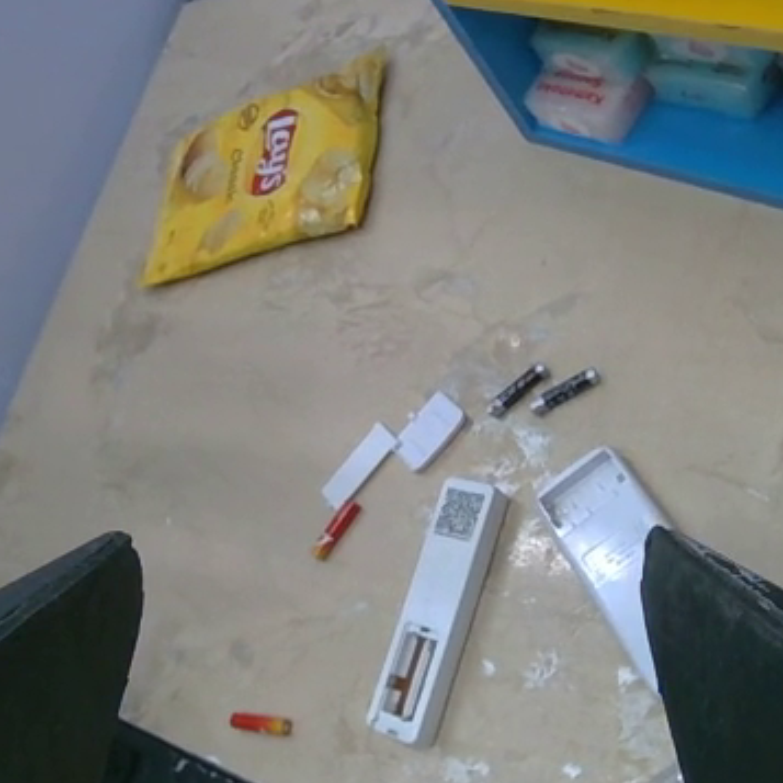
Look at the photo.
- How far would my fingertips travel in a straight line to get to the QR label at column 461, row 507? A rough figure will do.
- about 35 centimeters
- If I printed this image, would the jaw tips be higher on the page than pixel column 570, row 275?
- no
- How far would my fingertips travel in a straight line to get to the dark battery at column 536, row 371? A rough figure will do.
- about 38 centimeters
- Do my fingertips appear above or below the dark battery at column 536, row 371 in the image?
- below
